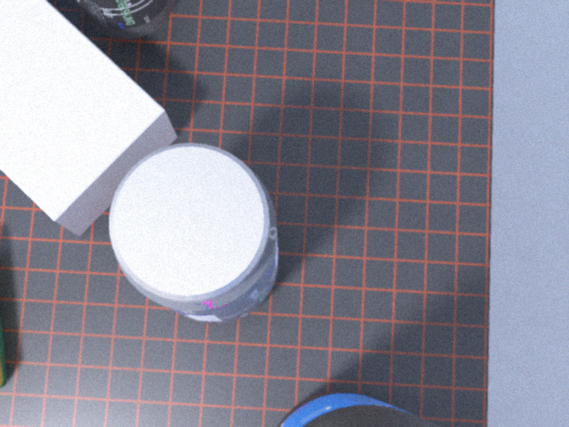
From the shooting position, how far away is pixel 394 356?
45.4 cm

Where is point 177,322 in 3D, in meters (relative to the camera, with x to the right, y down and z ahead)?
(-0.056, 0.057, 0.457)

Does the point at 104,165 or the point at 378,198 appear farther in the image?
the point at 378,198

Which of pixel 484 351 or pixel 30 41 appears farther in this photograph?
pixel 484 351

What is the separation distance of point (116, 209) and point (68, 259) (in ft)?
0.487

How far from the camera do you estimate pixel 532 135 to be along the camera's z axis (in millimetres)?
1152

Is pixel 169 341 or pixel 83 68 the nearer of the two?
pixel 83 68

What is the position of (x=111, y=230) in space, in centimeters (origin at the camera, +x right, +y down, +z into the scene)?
(-6.4, 0.6, 32.5)

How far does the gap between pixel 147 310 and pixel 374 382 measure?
12.4cm

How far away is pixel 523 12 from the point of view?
1.181m

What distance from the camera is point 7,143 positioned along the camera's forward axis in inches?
16.47

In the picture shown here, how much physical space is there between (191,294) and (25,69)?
0.171 metres

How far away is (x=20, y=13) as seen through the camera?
0.429 meters

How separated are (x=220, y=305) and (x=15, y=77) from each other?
16.9 cm

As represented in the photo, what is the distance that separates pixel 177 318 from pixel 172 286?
0.459ft

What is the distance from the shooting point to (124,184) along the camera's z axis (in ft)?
1.074

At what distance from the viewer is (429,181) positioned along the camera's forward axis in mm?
470

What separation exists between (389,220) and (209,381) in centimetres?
12.7

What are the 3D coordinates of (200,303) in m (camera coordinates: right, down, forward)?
(-0.032, 0.035, 0.337)

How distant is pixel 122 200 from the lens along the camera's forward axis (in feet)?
1.070

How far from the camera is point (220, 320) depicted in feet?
1.392
